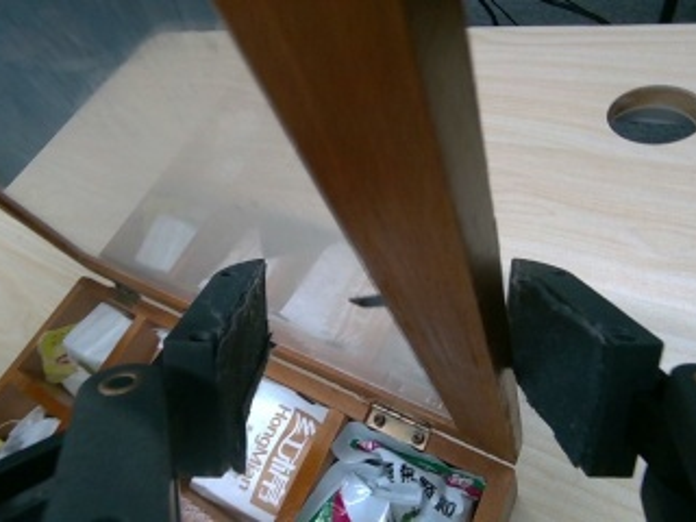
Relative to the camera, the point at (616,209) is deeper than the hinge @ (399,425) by 7.6 cm.
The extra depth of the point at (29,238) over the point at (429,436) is 24.7 cm.
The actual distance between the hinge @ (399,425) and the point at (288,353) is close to 5.6 cm.
